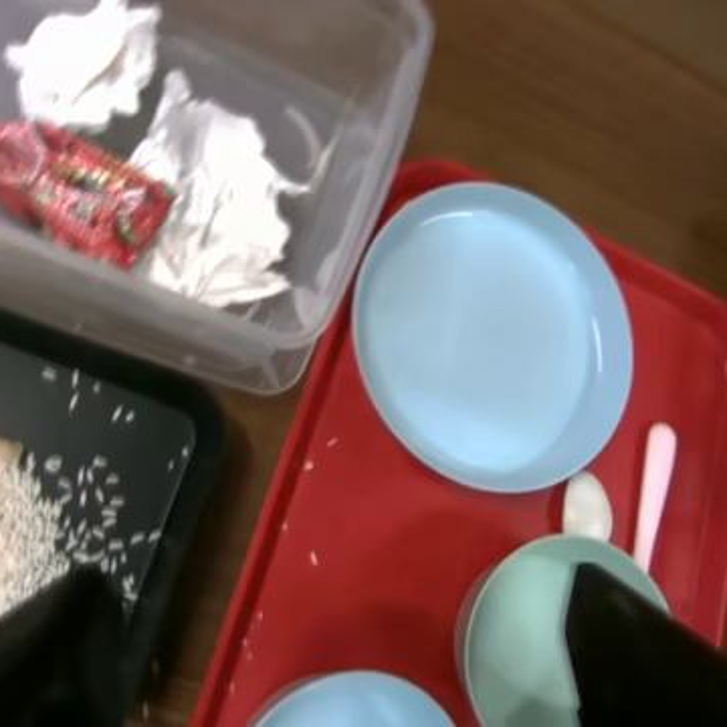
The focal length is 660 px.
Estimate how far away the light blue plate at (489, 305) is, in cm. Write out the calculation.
True size ≈ 18.7 cm
Edges: (422, 197), (563, 479)
Apparent size = sqrt((563 - 422)^2 + (479 - 197)^2) = 315 px
Depth = focal length * true size / apparent size = 660 * 18.7 / 315 = 39.2 cm
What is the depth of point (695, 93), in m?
0.510
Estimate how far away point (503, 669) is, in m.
0.354
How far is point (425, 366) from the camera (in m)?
0.384
